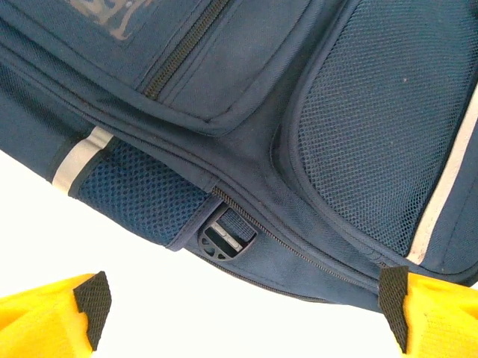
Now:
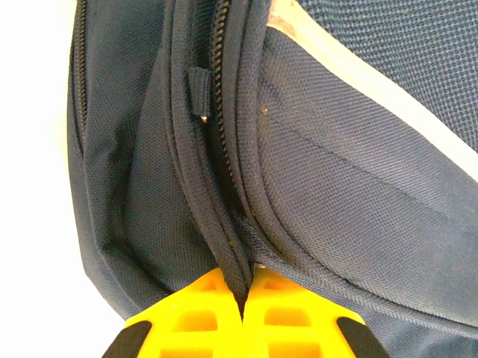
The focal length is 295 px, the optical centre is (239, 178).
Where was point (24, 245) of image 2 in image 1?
[38, 233]
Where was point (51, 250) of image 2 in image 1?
[58, 238]
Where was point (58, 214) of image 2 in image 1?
[64, 210]
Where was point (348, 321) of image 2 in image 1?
on the gripper
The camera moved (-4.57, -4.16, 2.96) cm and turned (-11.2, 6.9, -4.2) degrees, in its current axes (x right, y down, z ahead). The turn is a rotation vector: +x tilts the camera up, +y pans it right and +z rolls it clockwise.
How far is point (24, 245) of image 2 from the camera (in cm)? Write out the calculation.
Same point in image 1: (38, 233)
Lens distortion: small
Corrected for the turn = (38, 233) rotated by (11.2, -6.9, 4.2) degrees = (-17, 160)
Parallax in y = 160 - 245 = -85 px
Pixels from centre = 160 - 178 = -18 px
Depth = (focal length * move down - pixels from centre * move ahead) / parallax = (295 * (-4.16) - (-18) * 2.96) / (-85) = (-1227.2 - (-53.28)) / (-85) = -1173.92 / (-85) = 13.8 cm
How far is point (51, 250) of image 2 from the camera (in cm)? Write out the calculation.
Same point in image 1: (58, 238)
Lens distortion: small
Corrected for the turn = (58, 238) rotated by (11.2, -6.9, 4.2) degrees = (6, 167)
Parallax in y = 167 - 250 = -83 px
Pixels from centre = 167 - 178 = -11 px
Depth = (focal length * move down - pixels from centre * move ahead) / parallax = (295 * (-4.16) - (-11) * 2.96) / (-83) = (-1227.2 - (-32.56)) / (-83) = -1194.64 / (-83) = 14.4 cm
